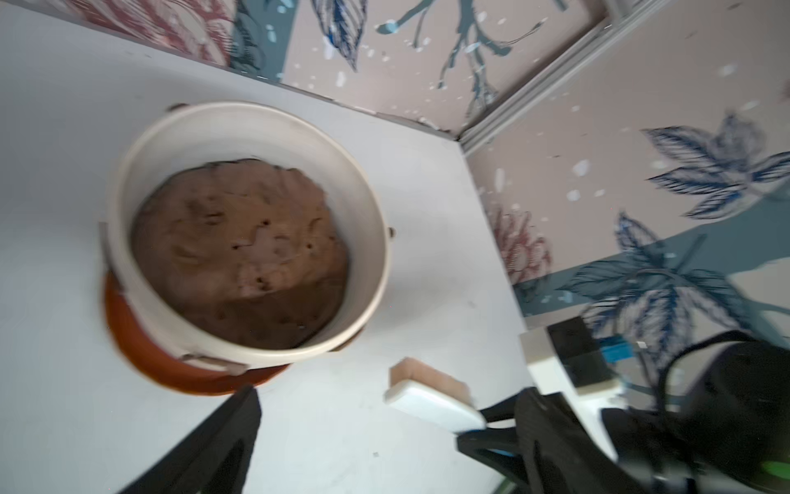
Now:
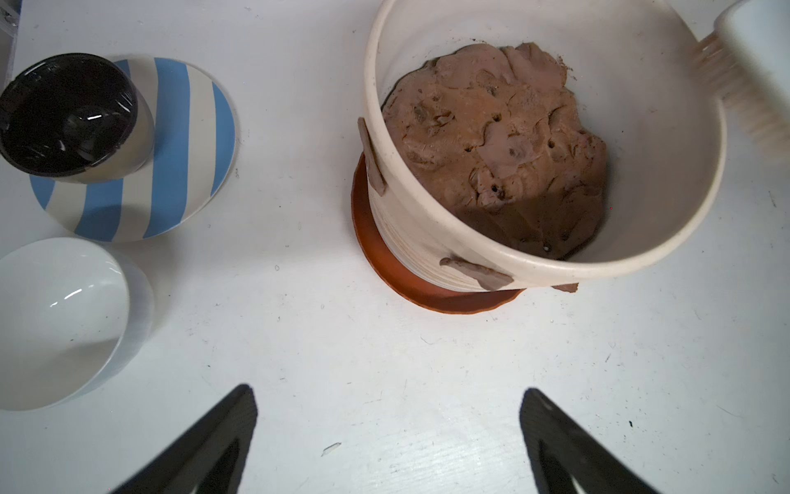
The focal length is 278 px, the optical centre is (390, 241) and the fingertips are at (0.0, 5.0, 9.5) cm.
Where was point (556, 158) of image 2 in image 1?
[312, 256]
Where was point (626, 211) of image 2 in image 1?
[351, 299]
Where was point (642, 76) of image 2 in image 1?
[364, 213]
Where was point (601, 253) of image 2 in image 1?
[328, 331]
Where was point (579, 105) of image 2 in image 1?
[333, 217]
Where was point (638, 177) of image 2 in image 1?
[359, 275]
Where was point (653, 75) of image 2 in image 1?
[365, 214]
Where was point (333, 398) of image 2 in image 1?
out of view
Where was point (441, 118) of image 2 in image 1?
[213, 217]
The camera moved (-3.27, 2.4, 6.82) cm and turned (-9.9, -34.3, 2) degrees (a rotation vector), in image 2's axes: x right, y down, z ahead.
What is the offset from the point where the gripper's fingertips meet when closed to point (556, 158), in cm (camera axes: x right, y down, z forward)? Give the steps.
In image 1: (312, 256)
Lens distortion: small
With the camera's turn undone = (312, 256) rotated by (9.9, 34.3, -2) degrees = (484, 206)
Parallax in x = 484 − 556 = -72 px
Pixels from centre = 484 − 390 = 94 px
Depth = (focal length × move right − pixels from centre × move ahead) ÷ parallax = (278 × (-3.27) − 94 × 6.82) ÷ (-72) = (-909.06 − 641.08) ÷ (-72) = -1550.14 ÷ (-72) = 21.5 cm
Right of the camera ≈ 12.9 cm
Down from the camera ≈ -6.0 cm
From the fingertips = (right, down, depth) − fingertips = (12.9, -6.0, 21.5) − (0.0, 5.0, 9.5) = (12.9, -11.0, 12.0) cm
Between the fingers? no
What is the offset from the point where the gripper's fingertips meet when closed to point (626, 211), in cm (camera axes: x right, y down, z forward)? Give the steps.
In image 1: (351, 299)
Lens distortion: small
With the camera's turn undone = (351, 299) rotated by (9.9, 34.3, -2) degrees = (528, 250)
Parallax in x = 528 − 626 = -98 px
Pixels from centre = 528 − 390 = 138 px
Depth = (focal length × move right − pixels from centre × move ahead) ÷ parallax = (278 × (-3.27) − 138 × 6.82) ÷ (-98) = (-909.06 − 941.16) ÷ (-98) = -1850.22 ÷ (-98) = 18.9 cm
Right of the camera ≈ 16.1 cm
Down from the camera ≈ -1.9 cm
From the fingertips = (right, down, depth) − fingertips = (16.1, -1.9, 18.9) − (0.0, 5.0, 9.5) = (16.1, -6.9, 9.4) cm
Between the fingers? no
